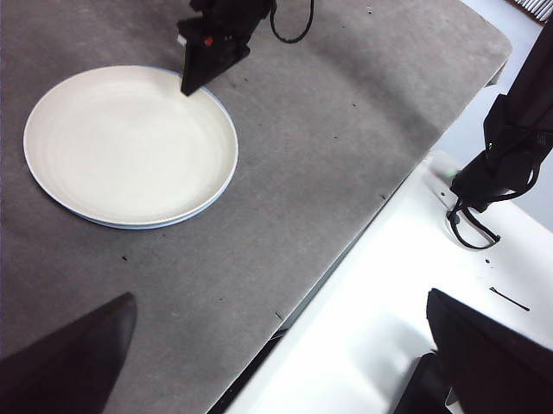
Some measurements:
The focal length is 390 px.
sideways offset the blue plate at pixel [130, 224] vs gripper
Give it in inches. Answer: 5.9 left
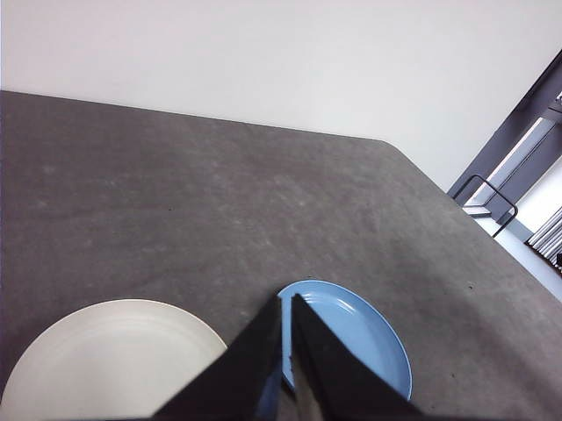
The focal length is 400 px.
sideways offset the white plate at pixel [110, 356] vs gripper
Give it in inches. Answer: 6.9 left
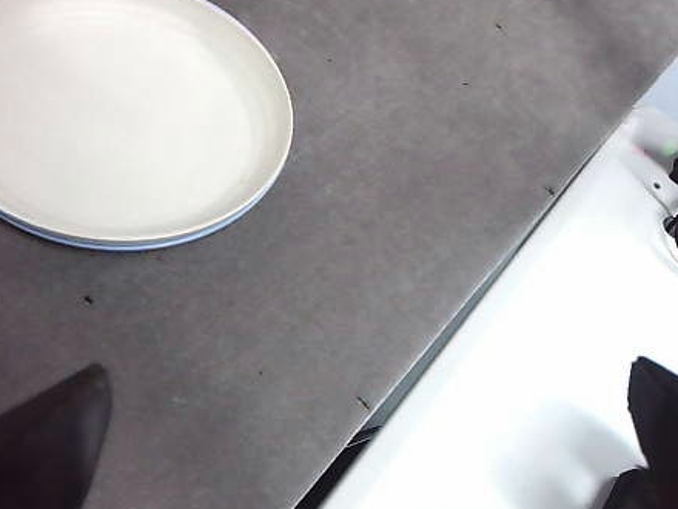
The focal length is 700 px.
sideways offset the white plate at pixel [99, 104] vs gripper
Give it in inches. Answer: 6.7 left
